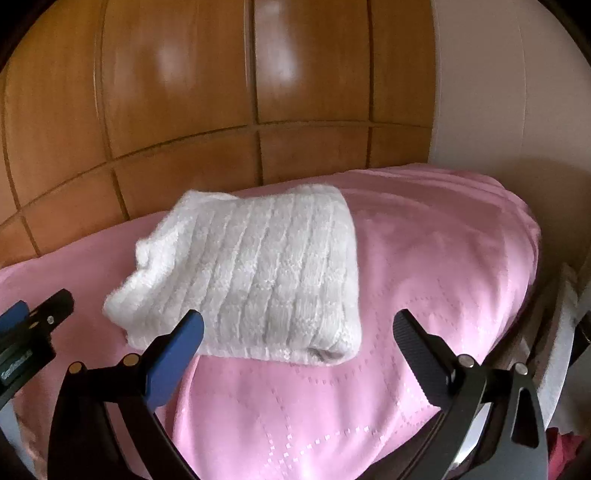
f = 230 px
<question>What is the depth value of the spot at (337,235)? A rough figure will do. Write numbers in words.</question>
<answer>eight inches</answer>
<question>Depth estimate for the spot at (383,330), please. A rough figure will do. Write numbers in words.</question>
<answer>eight inches</answer>
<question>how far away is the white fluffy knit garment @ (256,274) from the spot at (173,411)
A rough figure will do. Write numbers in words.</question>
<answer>six inches</answer>
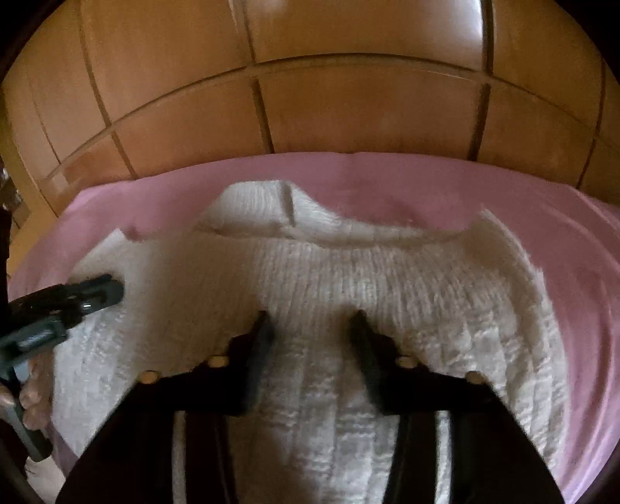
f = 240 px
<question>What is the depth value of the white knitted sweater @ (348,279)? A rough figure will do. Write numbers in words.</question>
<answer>six inches</answer>
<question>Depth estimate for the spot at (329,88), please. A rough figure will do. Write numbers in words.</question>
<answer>eleven inches</answer>
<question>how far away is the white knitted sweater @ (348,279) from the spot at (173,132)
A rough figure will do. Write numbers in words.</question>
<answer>seventeen inches</answer>
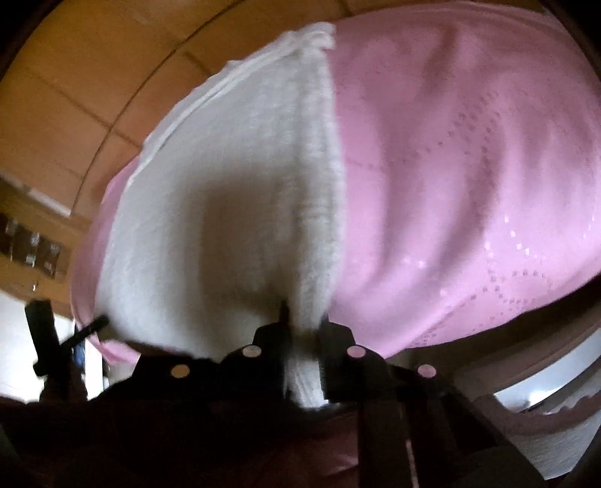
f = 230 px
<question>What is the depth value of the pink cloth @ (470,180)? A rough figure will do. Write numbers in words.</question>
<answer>four inches</answer>
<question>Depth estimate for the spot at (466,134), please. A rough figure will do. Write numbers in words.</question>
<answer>four inches</answer>
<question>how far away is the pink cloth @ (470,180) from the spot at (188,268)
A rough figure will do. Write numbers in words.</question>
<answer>eight inches</answer>
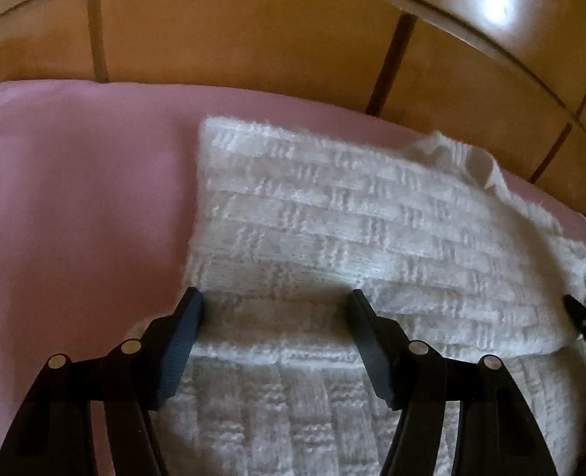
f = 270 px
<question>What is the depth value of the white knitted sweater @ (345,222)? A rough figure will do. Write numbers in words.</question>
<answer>six inches</answer>
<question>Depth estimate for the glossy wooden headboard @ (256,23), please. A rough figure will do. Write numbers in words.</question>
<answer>nine inches</answer>
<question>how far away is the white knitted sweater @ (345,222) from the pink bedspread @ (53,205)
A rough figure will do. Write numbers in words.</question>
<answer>eight inches</answer>
